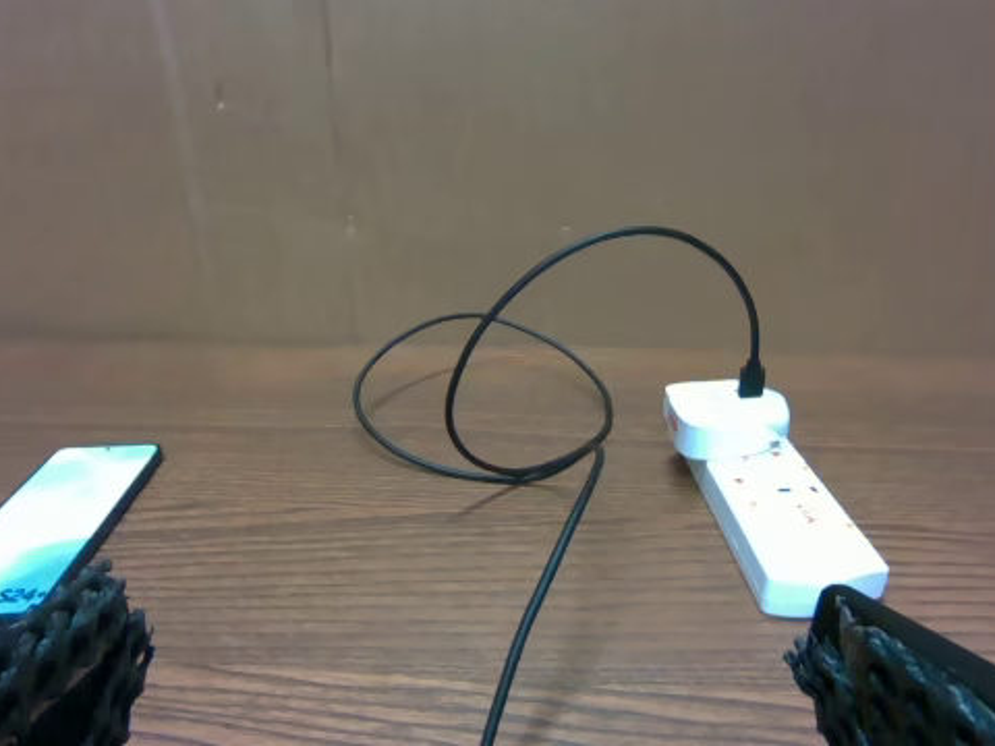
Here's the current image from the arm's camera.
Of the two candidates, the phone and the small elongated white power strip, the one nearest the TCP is the small elongated white power strip.
